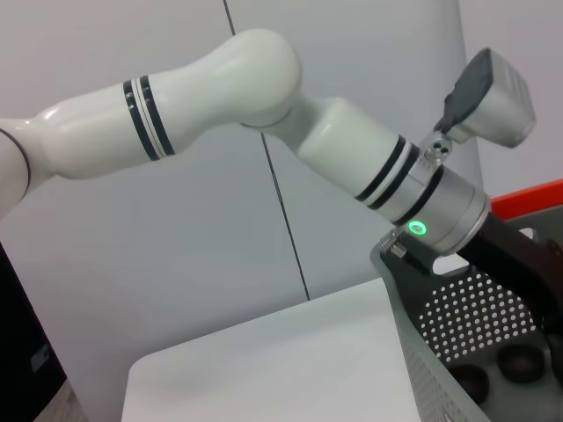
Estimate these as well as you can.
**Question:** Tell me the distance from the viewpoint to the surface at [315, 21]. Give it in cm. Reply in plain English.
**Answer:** The depth is 71.4 centimeters.

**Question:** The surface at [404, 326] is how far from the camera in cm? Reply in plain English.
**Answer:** Close to 44.8 centimeters.

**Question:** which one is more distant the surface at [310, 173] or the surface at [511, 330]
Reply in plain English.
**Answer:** Probably the surface at [310, 173].

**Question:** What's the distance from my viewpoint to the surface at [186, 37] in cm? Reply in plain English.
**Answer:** Close to 69.7 centimeters.

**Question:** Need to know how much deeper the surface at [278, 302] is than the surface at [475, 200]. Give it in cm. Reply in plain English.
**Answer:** 44.2 centimeters, approximately.

